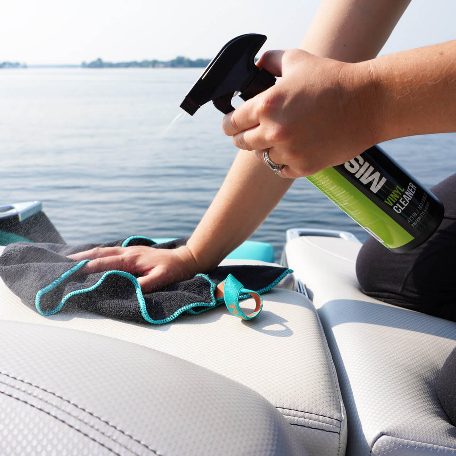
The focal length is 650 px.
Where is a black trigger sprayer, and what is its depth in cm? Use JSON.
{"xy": [339, 183], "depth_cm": 57.4}
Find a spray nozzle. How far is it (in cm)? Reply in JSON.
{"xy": [230, 76], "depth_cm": 53.3}
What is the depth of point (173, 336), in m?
0.568
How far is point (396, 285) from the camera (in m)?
0.683
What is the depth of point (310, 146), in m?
0.504
